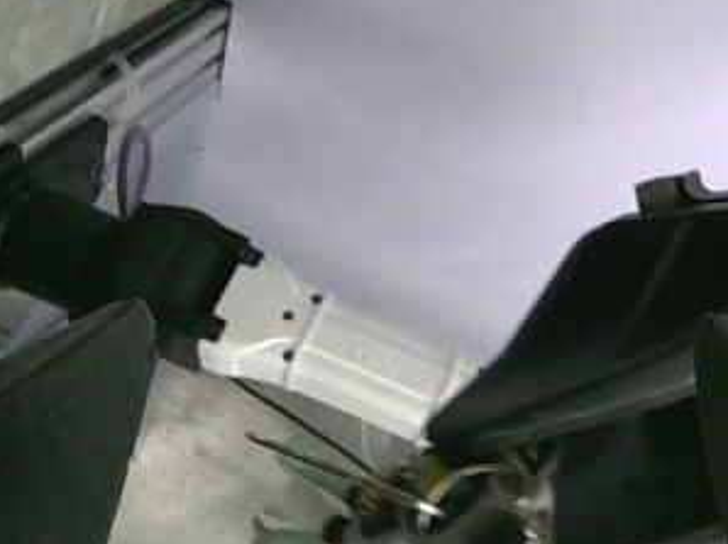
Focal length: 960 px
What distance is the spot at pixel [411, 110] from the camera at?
~78.4 centimetres
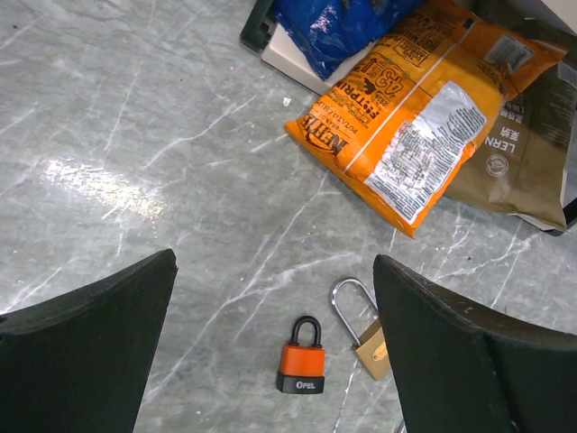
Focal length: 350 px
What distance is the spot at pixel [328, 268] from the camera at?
~38.1 centimetres
